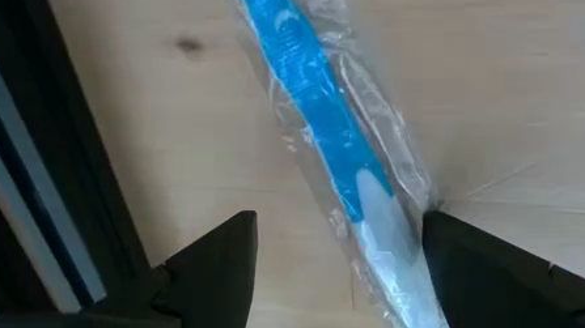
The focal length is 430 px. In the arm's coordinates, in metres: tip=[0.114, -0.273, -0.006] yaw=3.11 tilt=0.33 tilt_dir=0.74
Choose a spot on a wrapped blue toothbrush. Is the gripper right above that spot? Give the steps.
Wrapped blue toothbrush: at (316, 133)
Going straight down, the gripper lands at: (341, 217)
Gap right in the image ≈ -0.008 m
Gap up in the image ≈ 0.024 m
Image right, in the arm's axes = (cos(yaw), sin(yaw)) = (cos(3.11), sin(3.11)) = (-1.000, 0.032)
Image up, in the arm's axes = (-sin(yaw), cos(yaw)) = (-0.032, -1.000)
Move = gap right × image right + gap up × image up = -0.008 × (-1.000, 0.032) + 0.024 × (-0.032, -1.000) = (0.007, -0.024) m
New position = tip + move = (0.114, -0.273) + (0.007, -0.024) = (0.121, -0.297) m
Length of the move = √(0.007² + (-0.024)²) = 0.025 m
Lined up (within 0.02 m)? 0.025 ≥ 0.02, so no
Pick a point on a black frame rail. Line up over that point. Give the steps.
Black frame rail: at (22, 173)
Going straight down, the gripper lands at: (341, 217)
Gap right in the image ≈ -0.089 m
Gap up in the image ≈ 0.005 m
Image right, in the arm's axes = (cos(yaw), sin(yaw)) = (cos(3.11), sin(3.11)) = (-1.000, 0.032)
Image up, in the arm's axes = (-sin(yaw), cos(yaw)) = (-0.032, -1.000)
Move = gap right × image right + gap up × image up = -0.089 × (-1.000, 0.032) + 0.005 × (-0.032, -1.000) = (0.089, -0.008) m
New position = tip + move = (0.114, -0.273) + (0.089, -0.008) = (0.203, -0.281) m
Length of the move = √(0.089² + (-0.008)²) = 0.089 m
Lined up to begin with (within 0.02 m)? 0.089 ≥ 0.02, so no
